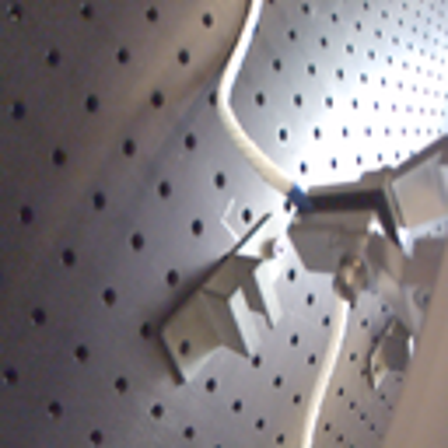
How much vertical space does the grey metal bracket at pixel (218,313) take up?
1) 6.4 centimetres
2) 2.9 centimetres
2
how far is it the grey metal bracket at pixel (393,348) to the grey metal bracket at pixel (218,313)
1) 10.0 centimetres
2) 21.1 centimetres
2
